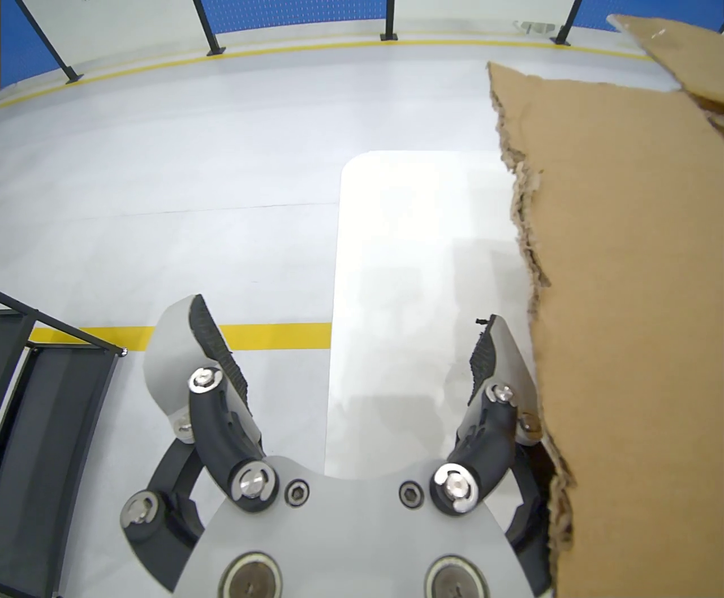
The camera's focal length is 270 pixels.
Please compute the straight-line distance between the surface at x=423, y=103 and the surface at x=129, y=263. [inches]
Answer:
70.1
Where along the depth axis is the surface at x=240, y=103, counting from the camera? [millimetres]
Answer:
1623
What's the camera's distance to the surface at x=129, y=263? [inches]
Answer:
43.6
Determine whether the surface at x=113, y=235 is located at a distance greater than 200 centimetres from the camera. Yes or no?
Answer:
no
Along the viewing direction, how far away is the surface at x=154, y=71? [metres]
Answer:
1.920
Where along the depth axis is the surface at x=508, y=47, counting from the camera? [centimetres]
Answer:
192.7
